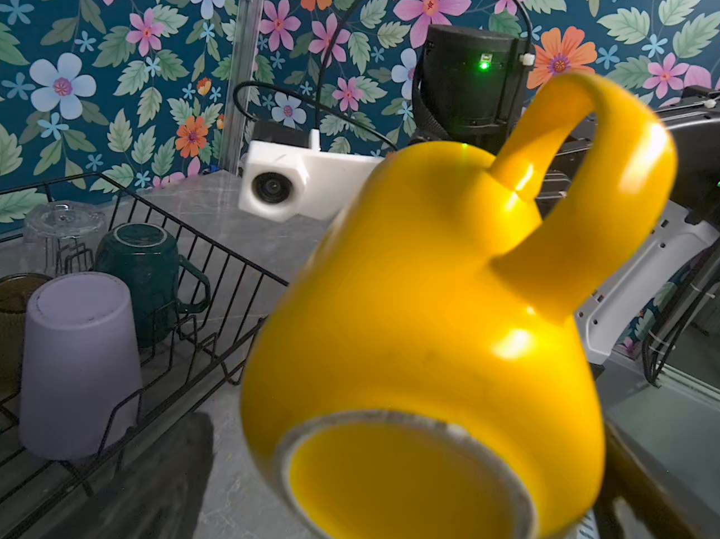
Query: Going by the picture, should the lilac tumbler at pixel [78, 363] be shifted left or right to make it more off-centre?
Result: Left.
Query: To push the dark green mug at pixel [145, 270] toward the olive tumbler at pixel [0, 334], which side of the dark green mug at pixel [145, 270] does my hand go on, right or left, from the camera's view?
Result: Right.
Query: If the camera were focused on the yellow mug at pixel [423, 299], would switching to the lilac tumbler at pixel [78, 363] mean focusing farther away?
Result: Yes.
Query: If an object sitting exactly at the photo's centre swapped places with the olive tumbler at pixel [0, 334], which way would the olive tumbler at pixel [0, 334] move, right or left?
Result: Right.
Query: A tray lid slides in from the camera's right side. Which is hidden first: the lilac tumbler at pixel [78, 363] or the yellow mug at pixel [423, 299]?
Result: The yellow mug.
